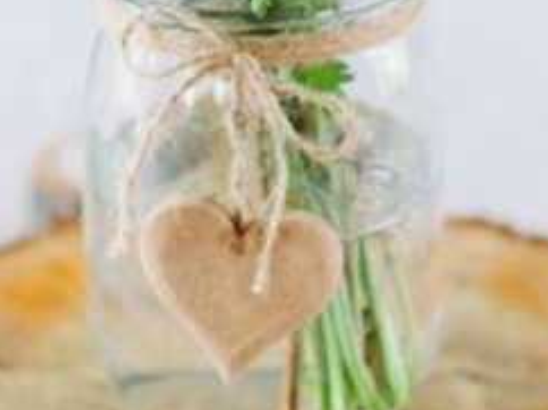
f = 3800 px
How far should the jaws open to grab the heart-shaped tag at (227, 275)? 0.053 m
